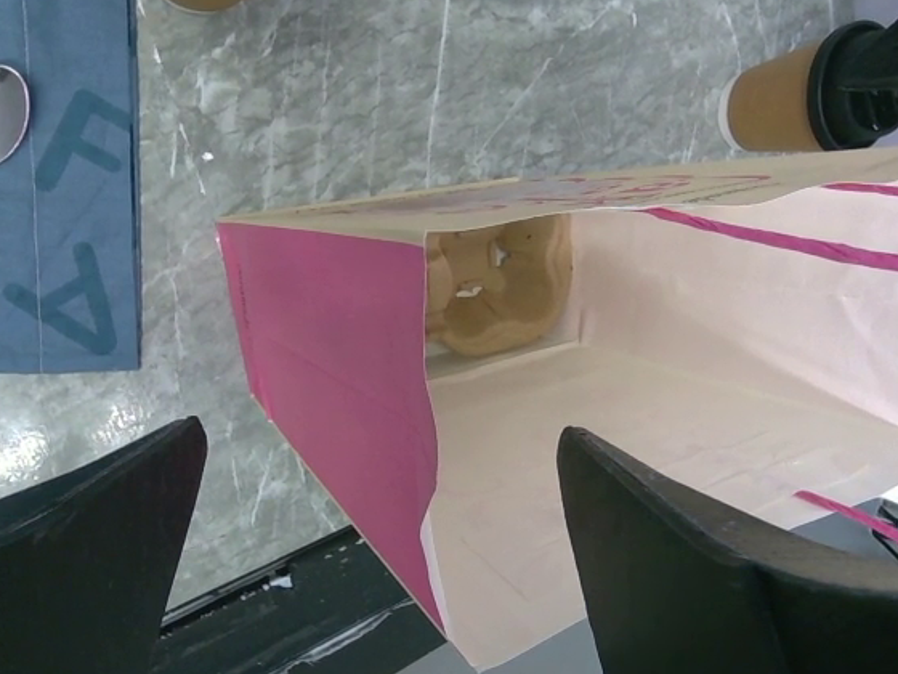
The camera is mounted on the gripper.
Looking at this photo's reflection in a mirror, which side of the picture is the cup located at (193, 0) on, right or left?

Right.

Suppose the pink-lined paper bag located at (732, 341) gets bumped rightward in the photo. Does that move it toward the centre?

No.

